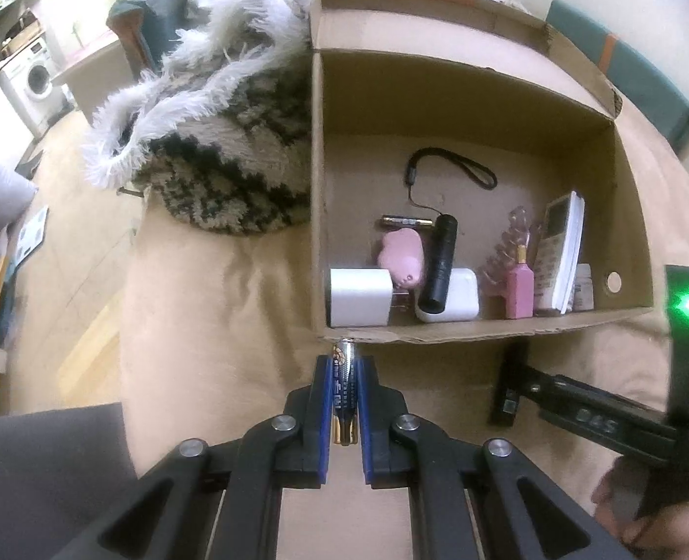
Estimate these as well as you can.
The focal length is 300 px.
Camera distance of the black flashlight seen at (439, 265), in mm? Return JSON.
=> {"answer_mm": 211}
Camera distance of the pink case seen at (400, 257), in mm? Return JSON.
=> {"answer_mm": 223}
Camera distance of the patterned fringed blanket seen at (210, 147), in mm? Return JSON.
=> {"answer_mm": 211}
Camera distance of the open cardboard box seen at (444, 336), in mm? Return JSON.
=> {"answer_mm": 145}
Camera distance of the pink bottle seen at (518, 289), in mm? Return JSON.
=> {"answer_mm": 215}
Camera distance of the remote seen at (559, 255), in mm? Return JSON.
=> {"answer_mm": 212}
